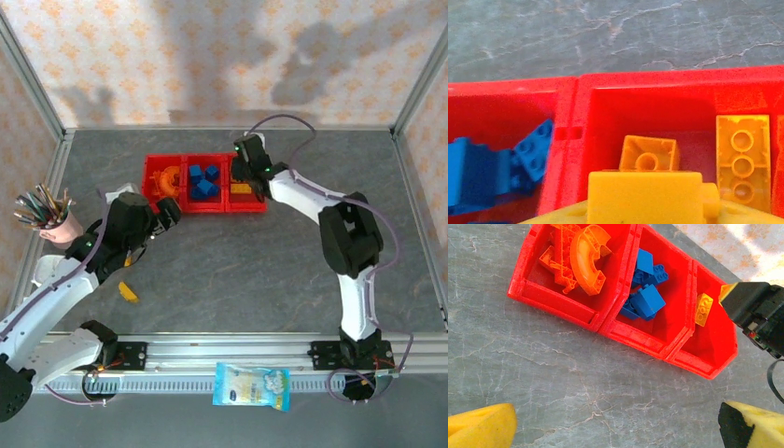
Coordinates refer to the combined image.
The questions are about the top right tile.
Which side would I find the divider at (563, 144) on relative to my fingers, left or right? Left.
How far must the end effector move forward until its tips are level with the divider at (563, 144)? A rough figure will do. 5 cm.
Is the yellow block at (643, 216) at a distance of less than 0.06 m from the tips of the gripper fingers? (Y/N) Y.
